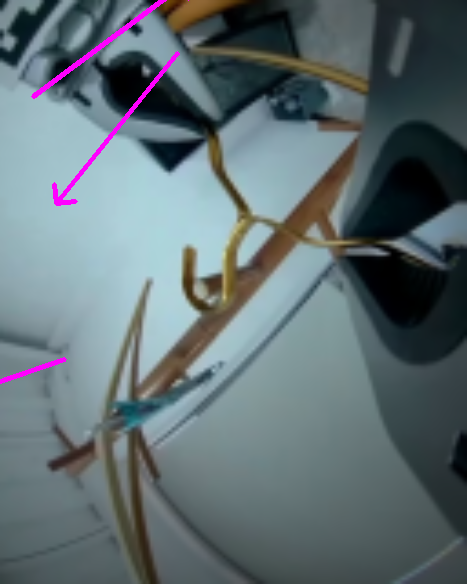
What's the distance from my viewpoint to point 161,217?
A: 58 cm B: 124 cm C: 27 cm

B: 124 cm

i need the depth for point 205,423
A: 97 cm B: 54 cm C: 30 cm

A: 97 cm

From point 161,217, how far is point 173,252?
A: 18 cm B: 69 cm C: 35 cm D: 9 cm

C: 35 cm

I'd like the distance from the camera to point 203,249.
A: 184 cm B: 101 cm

B: 101 cm

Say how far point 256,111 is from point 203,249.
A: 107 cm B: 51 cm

A: 107 cm

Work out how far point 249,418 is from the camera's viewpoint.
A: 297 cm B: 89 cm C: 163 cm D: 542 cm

B: 89 cm

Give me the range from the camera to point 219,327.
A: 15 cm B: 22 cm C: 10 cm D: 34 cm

B: 22 cm

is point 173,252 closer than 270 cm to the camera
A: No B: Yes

B: Yes

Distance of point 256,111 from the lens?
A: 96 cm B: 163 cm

A: 96 cm

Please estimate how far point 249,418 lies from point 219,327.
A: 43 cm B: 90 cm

B: 90 cm

